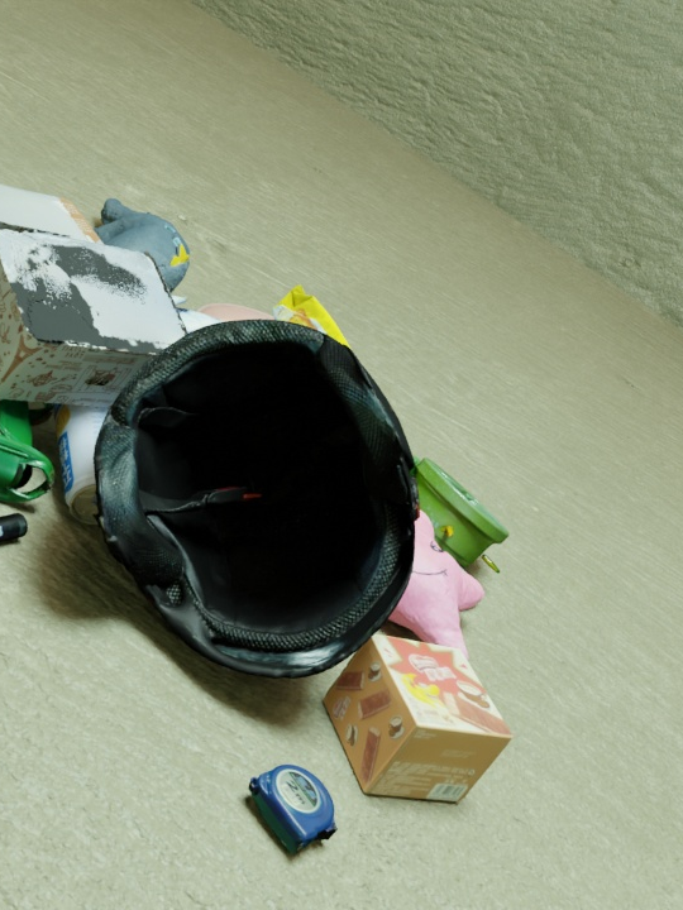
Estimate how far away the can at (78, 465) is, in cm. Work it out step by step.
Opposite edges: (87, 408), (77, 520)
Physical size ~ 9.7 cm
Size in the image = sqrt((87 - 77)**2 + (520 - 408)**2) = 112 px
Focal length ~ 1160 px
Depth = focal length * physical size / size in the image = 1160 * 9.7 / 112 = 100.5 cm
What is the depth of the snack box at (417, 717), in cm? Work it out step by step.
Opposite edges: (328, 717), (502, 717)
Physical size ~ 13.3 cm
Size in the image = 502 - 328 = 174 px
Depth = focal length * physical size / size in the image = 1160 * 13.3 / 174 = 88.7 cm
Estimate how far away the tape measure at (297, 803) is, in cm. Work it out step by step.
Opposite edges: (275, 766), (312, 844)
Physical size ~ 5.8 cm
Size in the image = sqrt((312 - 275)**2 + (844 - 766)**2) = 86 px
Depth = focal length * physical size / size in the image = 1160 * 5.8 / 86 = 78.2 cm
